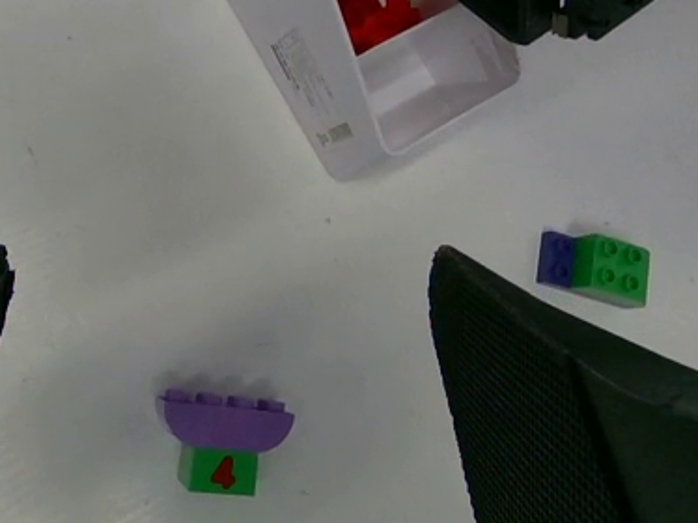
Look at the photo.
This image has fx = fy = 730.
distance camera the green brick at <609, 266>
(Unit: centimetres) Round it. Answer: roughly 41 centimetres
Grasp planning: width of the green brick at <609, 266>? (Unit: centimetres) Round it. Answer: roughly 4 centimetres
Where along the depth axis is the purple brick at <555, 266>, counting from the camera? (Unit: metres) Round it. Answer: roughly 0.42 metres
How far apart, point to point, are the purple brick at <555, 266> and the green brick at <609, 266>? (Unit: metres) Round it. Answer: roughly 0.03 metres
